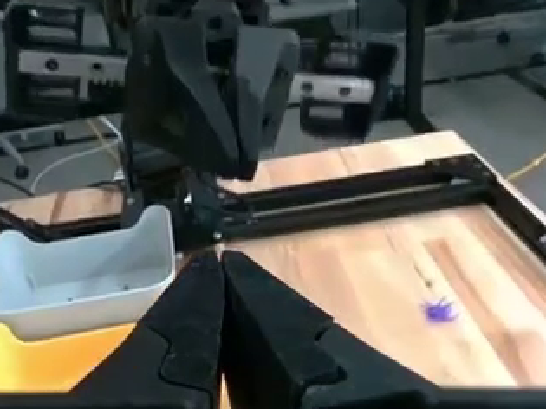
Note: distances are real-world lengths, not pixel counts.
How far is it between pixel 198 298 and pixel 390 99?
9.413 ft

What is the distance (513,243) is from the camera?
2.062 ft

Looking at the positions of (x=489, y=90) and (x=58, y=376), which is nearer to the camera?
(x=58, y=376)

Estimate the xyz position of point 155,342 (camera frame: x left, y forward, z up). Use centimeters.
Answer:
(1.4, 6.7, -1.7)

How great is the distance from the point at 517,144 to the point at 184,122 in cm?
249.0

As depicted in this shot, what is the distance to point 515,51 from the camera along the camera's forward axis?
3372 millimetres

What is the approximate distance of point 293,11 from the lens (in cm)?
98.0

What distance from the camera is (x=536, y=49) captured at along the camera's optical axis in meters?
3.272

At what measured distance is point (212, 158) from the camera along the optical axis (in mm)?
216

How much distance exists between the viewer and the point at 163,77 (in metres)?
0.239

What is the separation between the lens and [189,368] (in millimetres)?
62

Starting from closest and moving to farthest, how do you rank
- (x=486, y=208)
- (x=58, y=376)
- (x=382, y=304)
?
(x=58, y=376)
(x=382, y=304)
(x=486, y=208)

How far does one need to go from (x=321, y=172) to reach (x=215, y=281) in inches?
27.25

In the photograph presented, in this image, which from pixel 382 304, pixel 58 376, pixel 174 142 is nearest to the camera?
pixel 174 142

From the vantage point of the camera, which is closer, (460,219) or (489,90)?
(460,219)

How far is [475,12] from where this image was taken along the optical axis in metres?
3.608

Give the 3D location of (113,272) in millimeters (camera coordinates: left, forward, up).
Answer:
(177, 608, -77)

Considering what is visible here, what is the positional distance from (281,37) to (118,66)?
7.7 cm

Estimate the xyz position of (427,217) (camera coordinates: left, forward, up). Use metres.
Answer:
(-0.170, 0.678, -0.014)

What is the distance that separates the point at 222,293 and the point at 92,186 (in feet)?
2.509

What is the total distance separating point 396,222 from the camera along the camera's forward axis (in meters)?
0.676

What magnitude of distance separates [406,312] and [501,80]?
9.236 ft

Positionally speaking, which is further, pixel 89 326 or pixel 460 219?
pixel 460 219
